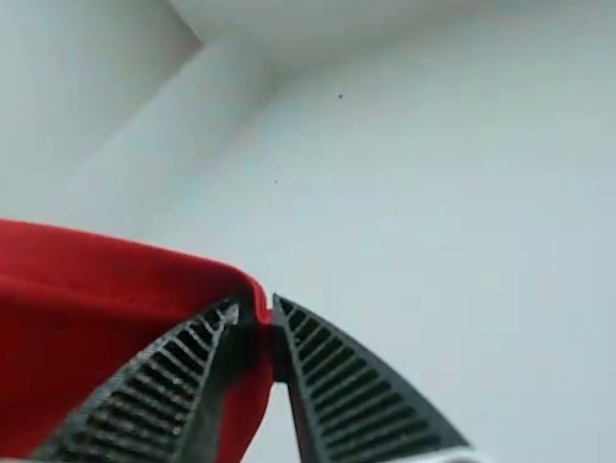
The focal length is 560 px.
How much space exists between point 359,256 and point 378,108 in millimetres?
204

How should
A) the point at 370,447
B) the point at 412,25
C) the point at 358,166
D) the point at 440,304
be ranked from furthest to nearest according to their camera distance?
1. the point at 412,25
2. the point at 358,166
3. the point at 440,304
4. the point at 370,447

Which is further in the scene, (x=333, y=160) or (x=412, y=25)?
(x=412, y=25)

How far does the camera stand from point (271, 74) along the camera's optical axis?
83.5 cm

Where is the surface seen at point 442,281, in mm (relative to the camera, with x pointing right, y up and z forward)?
(81, -30, 343)

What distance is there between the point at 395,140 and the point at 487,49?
0.383 ft

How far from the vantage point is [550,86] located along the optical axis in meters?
0.403

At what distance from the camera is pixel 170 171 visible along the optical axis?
0.785m

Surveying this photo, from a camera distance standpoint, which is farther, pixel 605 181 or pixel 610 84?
pixel 610 84

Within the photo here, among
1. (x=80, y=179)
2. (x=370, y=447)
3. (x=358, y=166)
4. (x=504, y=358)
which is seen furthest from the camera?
(x=80, y=179)

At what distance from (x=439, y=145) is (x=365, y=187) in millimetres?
69

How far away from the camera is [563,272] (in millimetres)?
293

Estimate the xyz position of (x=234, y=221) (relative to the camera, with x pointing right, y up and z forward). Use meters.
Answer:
(-0.079, 0.011, 0.594)

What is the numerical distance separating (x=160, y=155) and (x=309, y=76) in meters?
0.236

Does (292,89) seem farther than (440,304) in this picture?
Yes

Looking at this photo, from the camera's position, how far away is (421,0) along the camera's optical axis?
593 mm

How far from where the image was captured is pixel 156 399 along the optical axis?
0.305 feet

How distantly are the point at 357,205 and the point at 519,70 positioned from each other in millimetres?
166

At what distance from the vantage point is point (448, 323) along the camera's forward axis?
0.319 m

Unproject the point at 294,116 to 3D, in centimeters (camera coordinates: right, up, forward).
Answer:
(-1.7, 14.3, 68.9)

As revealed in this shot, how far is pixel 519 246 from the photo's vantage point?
0.323 meters

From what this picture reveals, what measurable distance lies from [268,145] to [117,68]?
294mm

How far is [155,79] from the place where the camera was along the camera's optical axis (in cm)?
83.4
